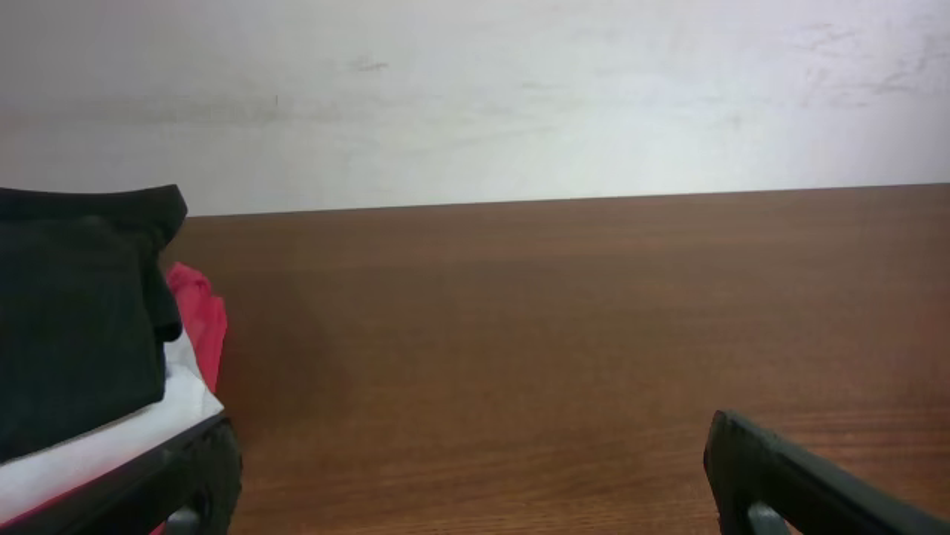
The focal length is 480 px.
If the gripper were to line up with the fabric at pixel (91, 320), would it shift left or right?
left

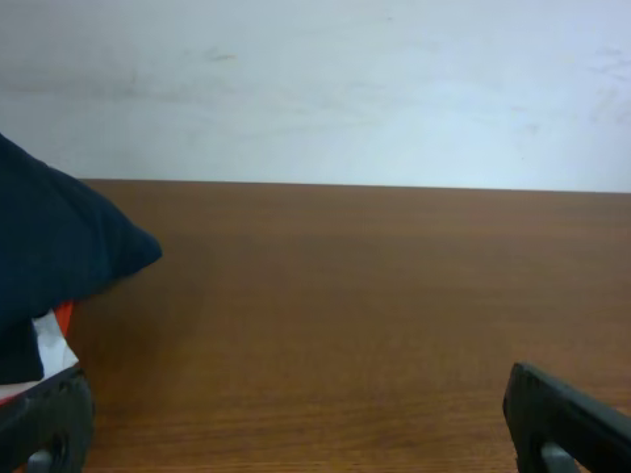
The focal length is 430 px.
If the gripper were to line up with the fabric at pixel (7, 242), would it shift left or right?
left

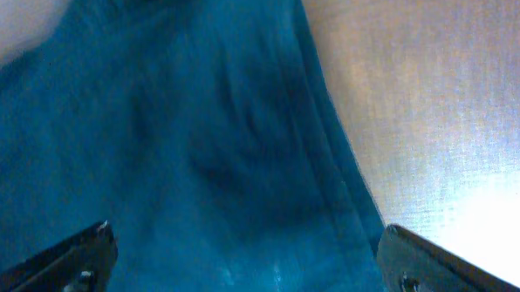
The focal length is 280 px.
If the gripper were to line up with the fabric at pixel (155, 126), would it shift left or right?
left

